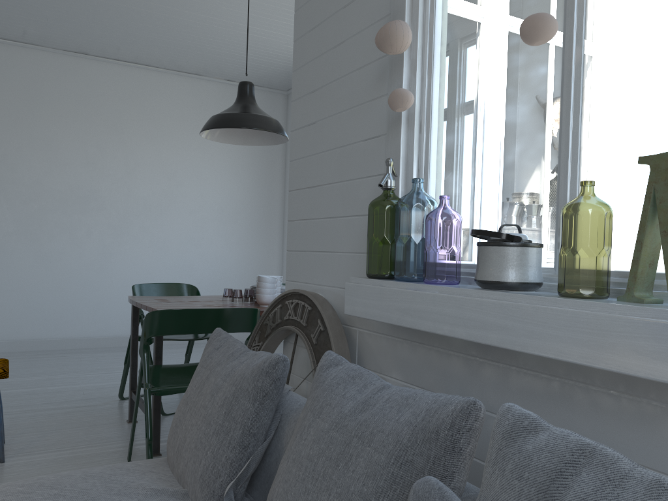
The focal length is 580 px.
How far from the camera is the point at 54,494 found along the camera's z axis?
175 centimetres

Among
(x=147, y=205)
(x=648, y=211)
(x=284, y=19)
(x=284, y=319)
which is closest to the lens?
(x=648, y=211)

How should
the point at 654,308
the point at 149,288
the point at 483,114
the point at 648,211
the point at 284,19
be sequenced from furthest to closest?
the point at 284,19
the point at 149,288
the point at 483,114
the point at 648,211
the point at 654,308

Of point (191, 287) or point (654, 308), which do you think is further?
point (191, 287)

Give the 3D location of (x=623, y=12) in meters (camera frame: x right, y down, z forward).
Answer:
(0.70, -0.60, 1.40)

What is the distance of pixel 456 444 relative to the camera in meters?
1.13

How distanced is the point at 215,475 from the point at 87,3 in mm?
5488

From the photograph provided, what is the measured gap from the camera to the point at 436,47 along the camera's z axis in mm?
2012

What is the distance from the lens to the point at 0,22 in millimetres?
6249

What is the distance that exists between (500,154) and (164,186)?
21.8 feet

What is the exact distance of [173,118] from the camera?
7772 mm

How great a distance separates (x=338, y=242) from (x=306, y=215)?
0.33 metres

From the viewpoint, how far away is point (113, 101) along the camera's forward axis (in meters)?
7.39

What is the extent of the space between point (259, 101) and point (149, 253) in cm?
269

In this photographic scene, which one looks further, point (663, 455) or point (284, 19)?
point (284, 19)

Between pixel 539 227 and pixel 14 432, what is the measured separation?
12.6 feet

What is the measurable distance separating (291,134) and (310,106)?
22 centimetres

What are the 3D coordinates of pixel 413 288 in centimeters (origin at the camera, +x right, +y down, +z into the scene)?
(24, 8, 173)

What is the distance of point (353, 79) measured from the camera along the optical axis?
2363 millimetres

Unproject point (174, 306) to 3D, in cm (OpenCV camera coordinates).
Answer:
(-103, 30, 373)

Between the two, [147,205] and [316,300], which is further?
[147,205]

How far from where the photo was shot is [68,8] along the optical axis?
582 centimetres

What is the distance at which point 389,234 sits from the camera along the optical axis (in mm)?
4537
